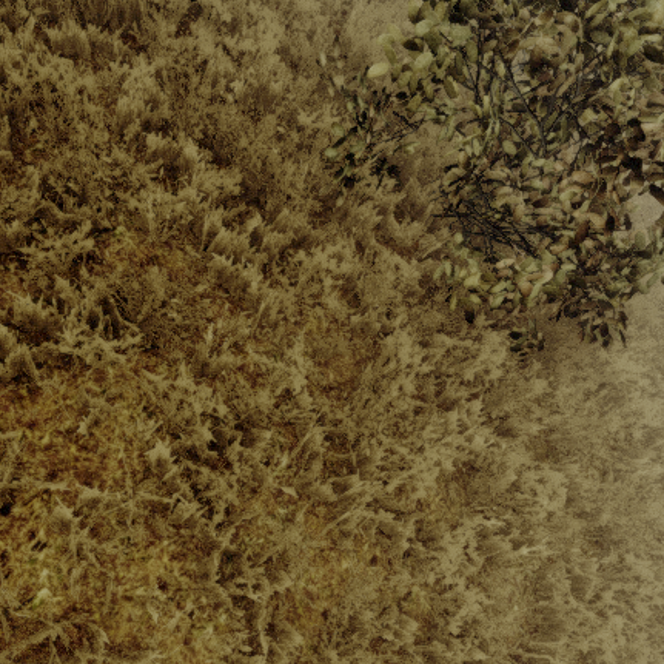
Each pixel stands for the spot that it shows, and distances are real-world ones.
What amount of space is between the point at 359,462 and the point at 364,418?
1.15ft

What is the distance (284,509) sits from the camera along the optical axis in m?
3.44

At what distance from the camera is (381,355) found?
160 inches

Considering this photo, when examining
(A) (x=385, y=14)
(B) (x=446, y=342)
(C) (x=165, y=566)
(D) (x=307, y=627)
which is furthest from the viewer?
(A) (x=385, y=14)

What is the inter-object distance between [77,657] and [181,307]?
85.5 inches

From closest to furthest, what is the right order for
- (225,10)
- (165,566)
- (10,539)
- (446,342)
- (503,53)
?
(10,539) → (165,566) → (503,53) → (446,342) → (225,10)

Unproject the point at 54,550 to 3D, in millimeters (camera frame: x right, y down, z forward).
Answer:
(-1578, 1254, 2741)

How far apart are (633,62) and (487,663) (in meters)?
4.46

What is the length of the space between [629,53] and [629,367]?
3426mm

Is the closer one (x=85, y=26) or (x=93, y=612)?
(x=93, y=612)

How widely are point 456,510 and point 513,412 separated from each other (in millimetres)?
1145

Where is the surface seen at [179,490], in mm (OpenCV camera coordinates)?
(-947, 997, 3013)

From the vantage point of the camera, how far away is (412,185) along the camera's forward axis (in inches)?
206

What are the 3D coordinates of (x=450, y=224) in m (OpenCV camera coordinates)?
(1.23, -1.09, 5.16)

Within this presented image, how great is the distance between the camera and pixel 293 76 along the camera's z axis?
4.94m

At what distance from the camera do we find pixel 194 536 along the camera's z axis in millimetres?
3098

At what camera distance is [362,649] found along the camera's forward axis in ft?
9.46

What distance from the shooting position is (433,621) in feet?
11.7

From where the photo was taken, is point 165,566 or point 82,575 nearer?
point 82,575

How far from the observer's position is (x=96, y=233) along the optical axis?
3.42 m

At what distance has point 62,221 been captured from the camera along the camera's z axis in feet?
11.6

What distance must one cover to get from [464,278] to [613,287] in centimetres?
117
